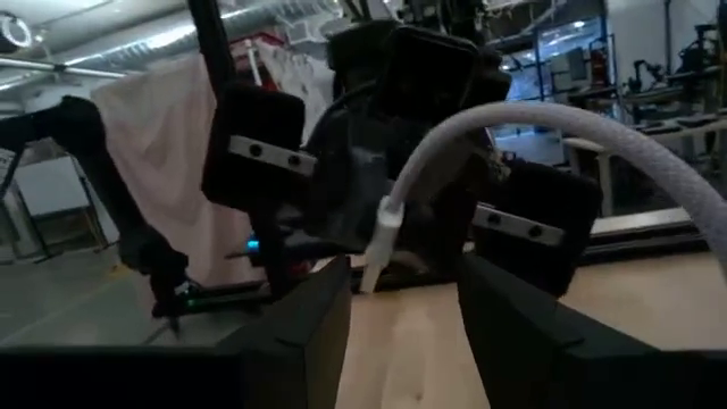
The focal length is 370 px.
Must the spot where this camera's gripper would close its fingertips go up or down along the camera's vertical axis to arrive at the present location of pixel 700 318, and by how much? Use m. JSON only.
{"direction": "down", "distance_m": 0.100}

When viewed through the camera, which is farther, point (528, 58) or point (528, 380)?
point (528, 58)

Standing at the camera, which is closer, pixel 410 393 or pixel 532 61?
pixel 410 393

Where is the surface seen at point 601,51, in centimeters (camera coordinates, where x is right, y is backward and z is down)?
(268.6, -416.4, -176.6)

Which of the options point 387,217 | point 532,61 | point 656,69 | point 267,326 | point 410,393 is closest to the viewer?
point 267,326

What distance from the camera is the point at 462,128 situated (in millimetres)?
96

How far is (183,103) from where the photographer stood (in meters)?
2.036

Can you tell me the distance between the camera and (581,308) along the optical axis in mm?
436

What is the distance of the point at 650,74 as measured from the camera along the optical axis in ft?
12.686

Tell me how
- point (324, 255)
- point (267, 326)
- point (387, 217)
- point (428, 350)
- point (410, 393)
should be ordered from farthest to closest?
point (324, 255)
point (428, 350)
point (410, 393)
point (387, 217)
point (267, 326)

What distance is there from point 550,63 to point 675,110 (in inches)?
63.50

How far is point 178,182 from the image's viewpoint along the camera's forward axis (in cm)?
211.5

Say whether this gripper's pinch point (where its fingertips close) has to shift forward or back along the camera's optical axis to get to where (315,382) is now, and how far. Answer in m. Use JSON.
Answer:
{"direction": "back", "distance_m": 0.047}

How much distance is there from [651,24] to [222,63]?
5.007 m

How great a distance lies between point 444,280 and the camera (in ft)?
1.861

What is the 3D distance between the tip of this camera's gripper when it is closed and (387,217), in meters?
0.018

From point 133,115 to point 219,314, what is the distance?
6.470 feet

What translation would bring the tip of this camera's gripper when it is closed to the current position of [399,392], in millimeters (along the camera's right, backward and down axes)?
(22, -261, 171)

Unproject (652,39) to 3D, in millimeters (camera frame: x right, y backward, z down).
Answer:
(3077, -3912, -1796)

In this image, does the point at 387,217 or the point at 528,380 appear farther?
the point at 387,217

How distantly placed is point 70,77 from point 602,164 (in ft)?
16.731

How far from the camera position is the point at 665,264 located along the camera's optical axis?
48.8cm

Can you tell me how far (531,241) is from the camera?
177 millimetres

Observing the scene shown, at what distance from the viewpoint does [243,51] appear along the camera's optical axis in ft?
6.585

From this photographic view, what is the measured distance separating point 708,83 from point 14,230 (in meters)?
7.224

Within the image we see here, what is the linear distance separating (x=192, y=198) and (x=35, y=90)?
346.1 centimetres

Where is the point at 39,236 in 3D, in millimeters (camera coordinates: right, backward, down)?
(-4073, -4493, 389)
